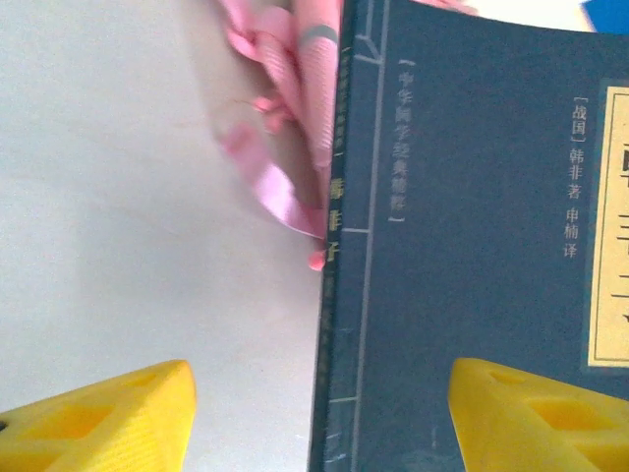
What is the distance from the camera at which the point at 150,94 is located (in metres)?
0.244

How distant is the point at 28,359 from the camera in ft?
0.614

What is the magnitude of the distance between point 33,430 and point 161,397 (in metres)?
0.021

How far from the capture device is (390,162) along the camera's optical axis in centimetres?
11.3

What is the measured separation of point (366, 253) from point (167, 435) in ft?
0.218

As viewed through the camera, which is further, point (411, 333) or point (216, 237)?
point (216, 237)

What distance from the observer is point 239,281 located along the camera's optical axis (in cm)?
27.2

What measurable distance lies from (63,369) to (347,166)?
185mm

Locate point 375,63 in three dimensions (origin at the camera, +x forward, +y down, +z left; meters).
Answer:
(0.111, -0.049, -0.018)

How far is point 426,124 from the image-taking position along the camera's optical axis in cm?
11.6

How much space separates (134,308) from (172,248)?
0.138 feet

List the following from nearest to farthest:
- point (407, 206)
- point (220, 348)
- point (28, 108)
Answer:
point (407, 206), point (28, 108), point (220, 348)

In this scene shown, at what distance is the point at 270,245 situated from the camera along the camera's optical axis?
29.3 cm

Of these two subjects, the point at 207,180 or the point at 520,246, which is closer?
the point at 520,246

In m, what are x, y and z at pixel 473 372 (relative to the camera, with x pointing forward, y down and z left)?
(0.081, 0.029, -0.033)

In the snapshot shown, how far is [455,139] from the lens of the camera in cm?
11.8

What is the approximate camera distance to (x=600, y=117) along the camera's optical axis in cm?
12.5
